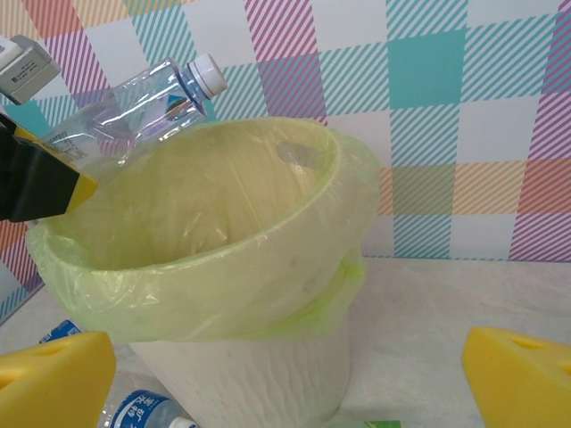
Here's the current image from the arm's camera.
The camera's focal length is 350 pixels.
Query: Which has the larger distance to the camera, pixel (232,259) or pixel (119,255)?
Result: That would be pixel (119,255).
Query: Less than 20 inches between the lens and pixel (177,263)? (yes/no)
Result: yes
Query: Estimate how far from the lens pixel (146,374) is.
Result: About 19.8 inches.
